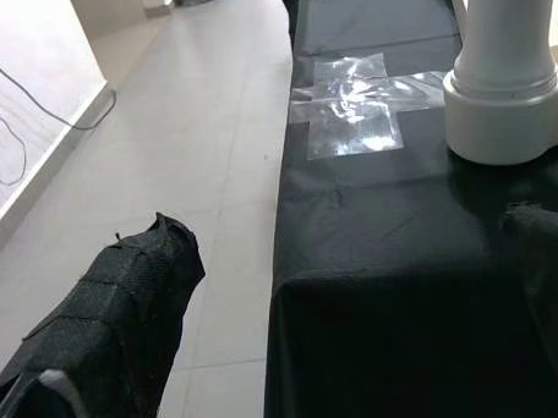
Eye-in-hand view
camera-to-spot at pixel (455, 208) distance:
23 cm
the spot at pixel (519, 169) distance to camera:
25 cm
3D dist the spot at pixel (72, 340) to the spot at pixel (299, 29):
48 cm
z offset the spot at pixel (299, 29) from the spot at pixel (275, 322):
28 cm
